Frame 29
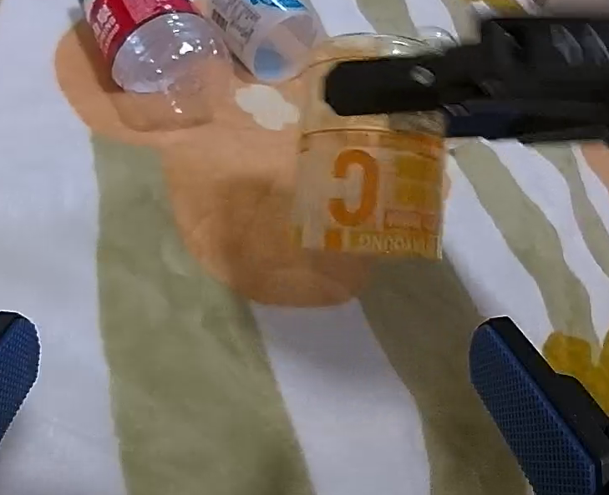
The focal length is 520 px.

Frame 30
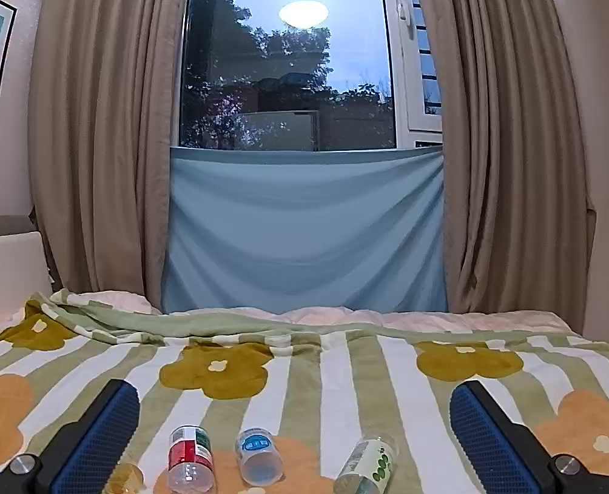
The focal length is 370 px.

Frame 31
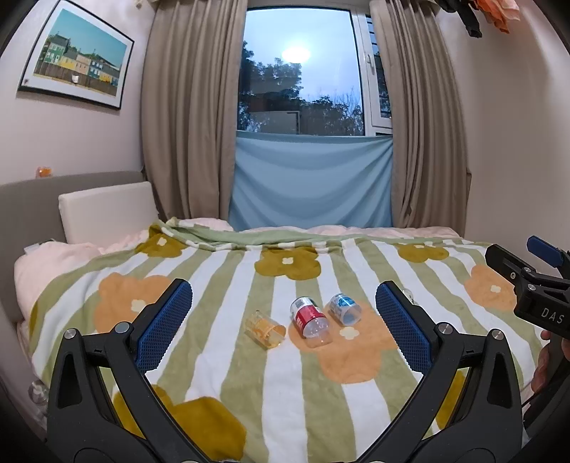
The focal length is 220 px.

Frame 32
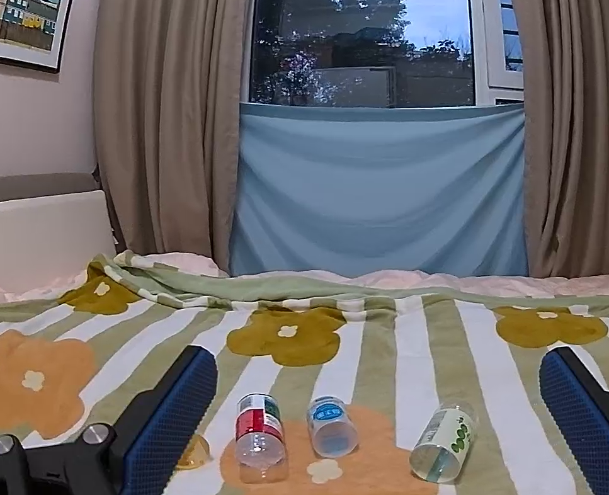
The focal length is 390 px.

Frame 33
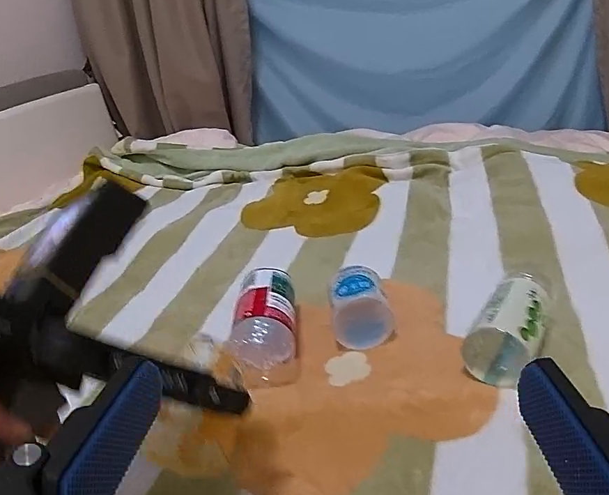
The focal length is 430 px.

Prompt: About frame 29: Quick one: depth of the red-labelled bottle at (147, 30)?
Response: About 24.5 cm.

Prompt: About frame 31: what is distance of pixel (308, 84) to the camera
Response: About 127.8 cm.

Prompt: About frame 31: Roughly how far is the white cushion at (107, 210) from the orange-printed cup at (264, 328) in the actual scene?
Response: About 87.7 cm.

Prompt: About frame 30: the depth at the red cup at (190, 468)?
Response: About 39.5 cm.

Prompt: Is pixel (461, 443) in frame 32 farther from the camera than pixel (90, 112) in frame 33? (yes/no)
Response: No.

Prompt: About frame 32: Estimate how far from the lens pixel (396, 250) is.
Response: About 136.1 cm.

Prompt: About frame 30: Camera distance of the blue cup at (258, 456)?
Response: About 43.3 cm.

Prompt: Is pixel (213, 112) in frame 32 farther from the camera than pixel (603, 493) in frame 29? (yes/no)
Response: Yes.

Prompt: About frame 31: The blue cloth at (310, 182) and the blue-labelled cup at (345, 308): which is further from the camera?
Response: The blue cloth.

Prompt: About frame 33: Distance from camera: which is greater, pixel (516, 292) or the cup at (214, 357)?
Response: Pixel (516, 292).

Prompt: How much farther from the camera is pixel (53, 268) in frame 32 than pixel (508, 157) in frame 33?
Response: 35.0 cm.

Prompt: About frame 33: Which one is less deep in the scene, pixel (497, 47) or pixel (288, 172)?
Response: Pixel (288, 172).

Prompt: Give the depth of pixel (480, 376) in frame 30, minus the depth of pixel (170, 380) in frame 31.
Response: 38.3 cm.

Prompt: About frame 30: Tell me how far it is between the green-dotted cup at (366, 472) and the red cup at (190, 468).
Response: About 22.0 cm.

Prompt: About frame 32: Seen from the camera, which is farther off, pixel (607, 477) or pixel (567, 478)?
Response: Pixel (567, 478).

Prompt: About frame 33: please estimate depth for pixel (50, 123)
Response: About 104.0 cm.

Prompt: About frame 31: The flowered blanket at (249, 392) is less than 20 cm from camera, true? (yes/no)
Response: No.

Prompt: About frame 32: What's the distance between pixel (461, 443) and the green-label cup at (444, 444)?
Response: About 2.5 cm.

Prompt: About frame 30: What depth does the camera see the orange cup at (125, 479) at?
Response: About 40.4 cm.

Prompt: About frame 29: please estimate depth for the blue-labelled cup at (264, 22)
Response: About 31.6 cm.

